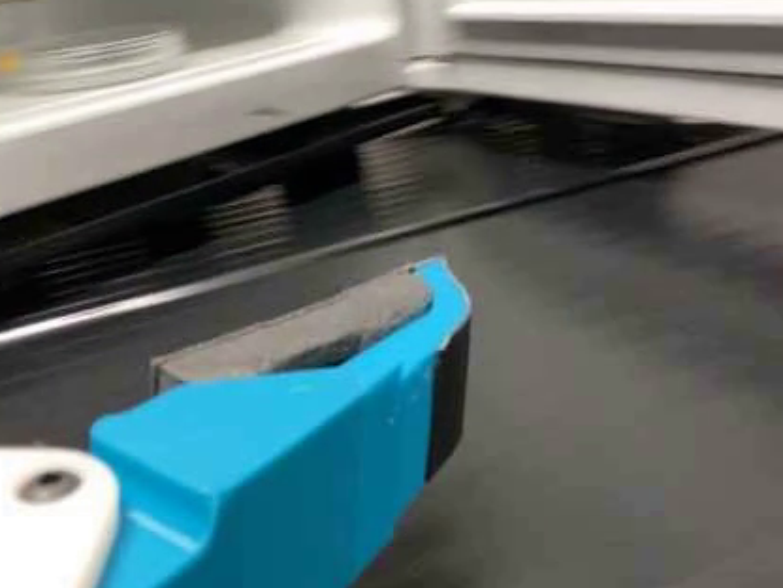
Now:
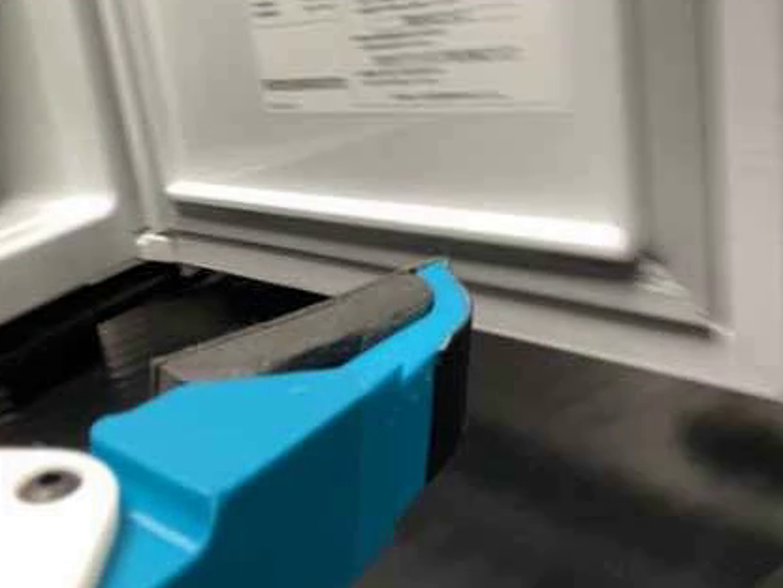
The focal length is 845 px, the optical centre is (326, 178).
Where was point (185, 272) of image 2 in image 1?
[450, 103]
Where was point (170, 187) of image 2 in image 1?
[452, 8]
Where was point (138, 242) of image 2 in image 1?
[406, 70]
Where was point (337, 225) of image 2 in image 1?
[648, 29]
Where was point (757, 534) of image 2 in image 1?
out of view
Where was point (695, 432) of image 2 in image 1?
out of view
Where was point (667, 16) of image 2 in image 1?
out of view
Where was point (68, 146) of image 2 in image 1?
out of view
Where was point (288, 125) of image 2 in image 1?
out of view
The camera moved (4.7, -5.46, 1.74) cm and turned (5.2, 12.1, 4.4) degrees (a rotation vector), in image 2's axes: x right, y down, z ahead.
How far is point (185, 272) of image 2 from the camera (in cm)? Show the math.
Match in image 1: (450, 103)
Lens distortion: small
Corrected for the turn = (450, 103) rotated by (-5.2, -12.1, -4.4) degrees = (267, 178)
Disparity in y = 178 - 272 = -94 px
Pixels from centre = 178 - 178 = 0 px
Depth = (focal length × move down - pixels from centre × move ahead) / disparity = (845 × (-5.46) - 0 × 1.74) / (-94) = (-4613.7 - 0) / (-94) = -4613.7 / (-94) = 49.1 cm
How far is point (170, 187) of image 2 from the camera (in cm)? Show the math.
Match in image 1: (452, 8)
Lens distortion: small
Corrected for the turn = (452, 8) rotated by (-5.2, -12.1, -4.4) degrees = (262, 86)
Disparity in y = 86 - 187 = -101 px
Pixels from centre = 86 - 178 = -92 px
Depth = (focal length × move down - pixels from centre × move ahead) / disparity = (845 × (-5.46) - (-92) × 1.74) / (-101) = (-4613.7 - (-160.08)) / (-101) = -4453.62 / (-101) = 44.1 cm
